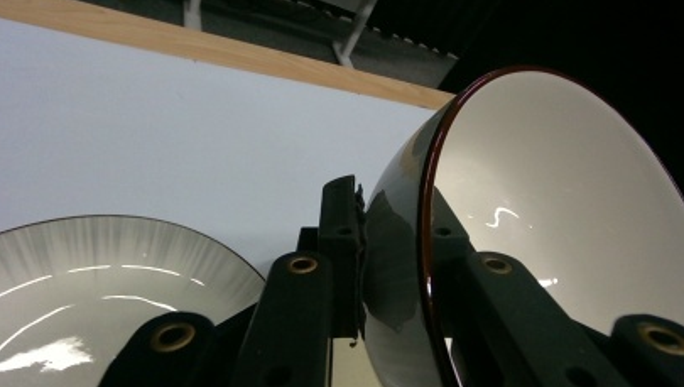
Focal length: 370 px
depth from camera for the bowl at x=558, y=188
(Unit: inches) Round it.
About 7 in
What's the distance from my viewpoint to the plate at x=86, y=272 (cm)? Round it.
About 19 cm
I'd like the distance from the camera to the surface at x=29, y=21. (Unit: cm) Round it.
About 33 cm
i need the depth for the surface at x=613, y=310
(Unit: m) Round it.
About 0.16 m
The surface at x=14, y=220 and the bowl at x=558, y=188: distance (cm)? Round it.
About 29 cm
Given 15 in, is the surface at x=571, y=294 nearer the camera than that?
Yes
